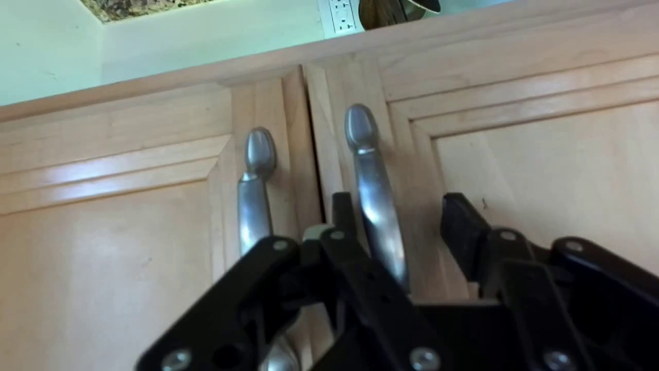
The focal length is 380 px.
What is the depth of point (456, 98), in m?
0.19
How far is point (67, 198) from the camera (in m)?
0.20
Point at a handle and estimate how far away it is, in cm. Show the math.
Position in the image: (374, 186)
Opposite edges: (360, 202), (392, 195)
Size in pixels = sqrt((392 - 360)^2 + (202 - 195)^2) = 33 px
Actual size: about 1.4 cm
Distance from the camera = focal length * actual size / size in pixels = 380 * 1.4 / 33 = 16.1 cm
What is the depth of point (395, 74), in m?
0.19
